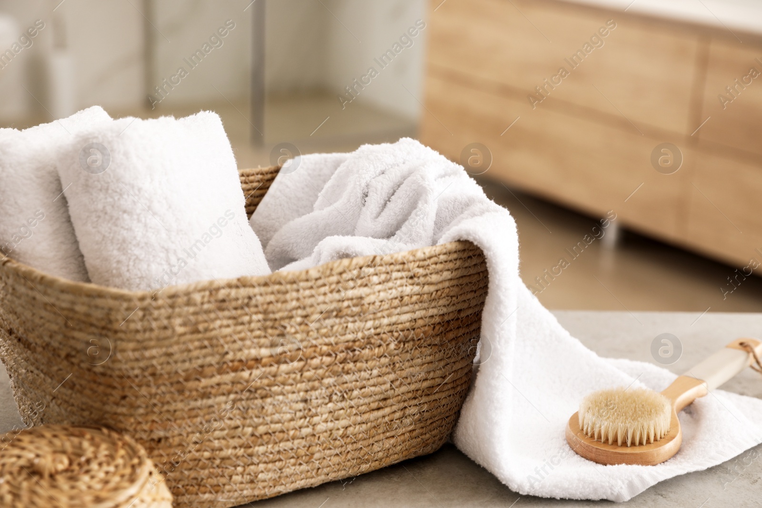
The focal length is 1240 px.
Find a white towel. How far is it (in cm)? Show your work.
Pixel: (370, 207)
Opposite edges: (267, 244), (466, 175)
Apparent size = sqrt((466 - 267)^2 + (244 - 175)^2) = 211 px
Actual size: about 17.7 cm
Distance = focal length * actual size / apparent size = 1240 * 17.7 / 211 = 104.0 cm
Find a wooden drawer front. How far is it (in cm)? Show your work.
Pixel: (556, 155)
Opposite edges: (425, 103), (676, 203)
Apparent size = sqrt((676 - 425)^2 + (203 - 103)^2) = 270 px
Actual size: about 54.4 cm
Distance = focal length * actual size / apparent size = 1240 * 54.4 / 270 = 249.8 cm
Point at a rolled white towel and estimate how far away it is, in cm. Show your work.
Pixel: (160, 204)
Opposite edges: (68, 154), (268, 268)
Apparent size = sqrt((268 - 68)^2 + (268 - 154)^2) = 230 px
Actual size: about 17.1 cm
Distance = focal length * actual size / apparent size = 1240 * 17.1 / 230 = 92.2 cm
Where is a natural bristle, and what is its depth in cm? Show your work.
Pixel: (626, 416)
Opposite edges: (579, 416), (671, 416)
Apparent size = 671 - 579 = 92 px
Actual size: about 7.3 cm
Distance = focal length * actual size / apparent size = 1240 * 7.3 / 92 = 98.4 cm
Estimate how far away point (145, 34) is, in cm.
297.2
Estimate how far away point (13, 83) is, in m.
2.85
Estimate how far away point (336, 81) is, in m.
3.18
